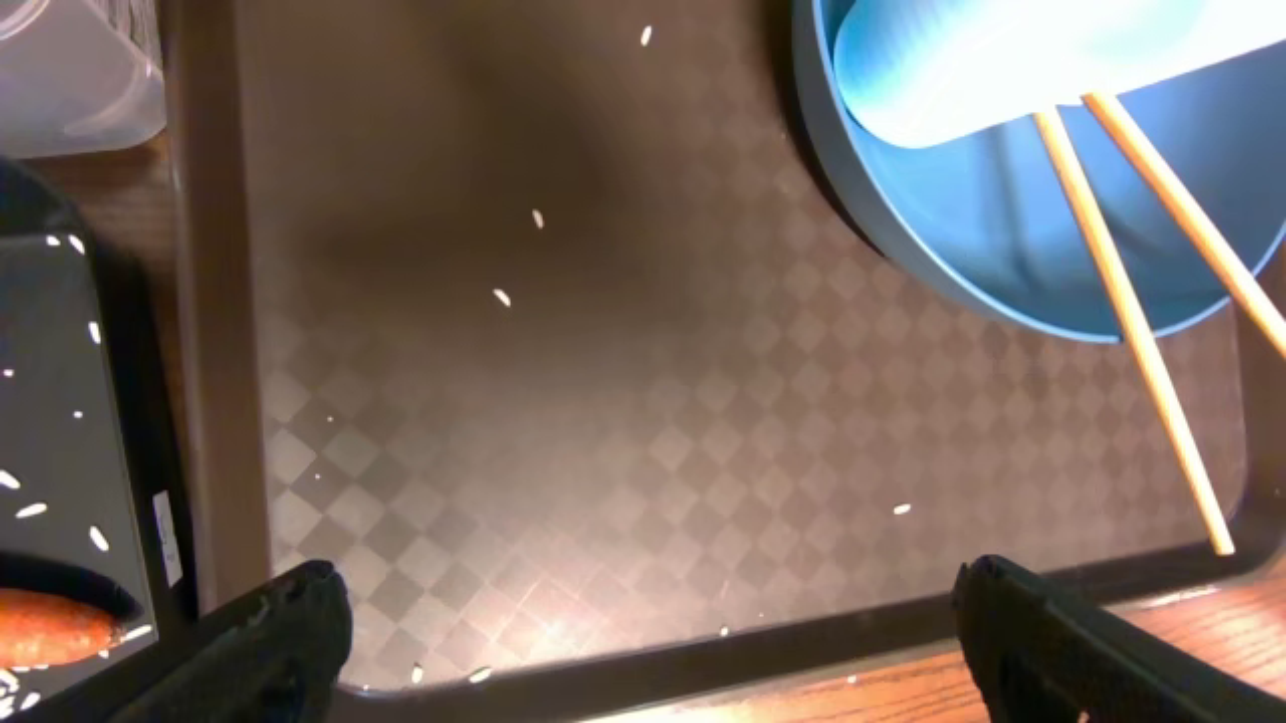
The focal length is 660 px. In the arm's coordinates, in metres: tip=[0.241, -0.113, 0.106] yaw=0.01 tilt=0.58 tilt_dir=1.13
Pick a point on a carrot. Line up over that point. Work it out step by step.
Carrot: pixel (55, 629)
Going straight down, the gripper lands at: (543, 490)
Error right in the image ≈ -0.119 m
Error up in the image ≈ -0.029 m
Image right, in the arm's axes = (cos(yaw), sin(yaw)) = (cos(0.01), sin(0.01)) = (1.000, 0.010)
Image up, in the arm's axes = (-sin(yaw), cos(yaw)) = (-0.010, 1.000)
Move = error right × image right + error up × image up = -0.119 × (1.000, 0.010) + (-0.029) × (-0.010, 1.000) = (-0.119, -0.030) m
Target = tip + move = (0.241, -0.113) + (-0.119, -0.030) = (0.122, -0.143) m
Distance to move = √((-0.119)² + (-0.030)²) = 0.123 m
Lined up before moving (within 0.02 m)? 0.123 ≥ 0.02, so no
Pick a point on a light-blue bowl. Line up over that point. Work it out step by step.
Light-blue bowl: pixel (957, 203)
Going straight down, the gripper lands at: (543, 490)
Error right in the image ≈ 0.153 m
Error up in the image ≈ 0.103 m
Image right, in the arm's axes = (cos(yaw), sin(yaw)) = (cos(0.01), sin(0.01)) = (1.000, 0.010)
Image up, in the arm's axes = (-sin(yaw), cos(yaw)) = (-0.010, 1.000)
Move = error right × image right + error up × image up = 0.153 × (1.000, 0.010) + 0.103 × (-0.010, 1.000) = (0.152, 0.105) m
Target = tip + move = (0.241, -0.113) + (0.152, 0.105) = (0.393, -0.008) m
Distance to move = √(0.152² + 0.105²) = 0.185 m
Lined up before moving (within 0.02 m)? 0.185 ≥ 0.02, so no
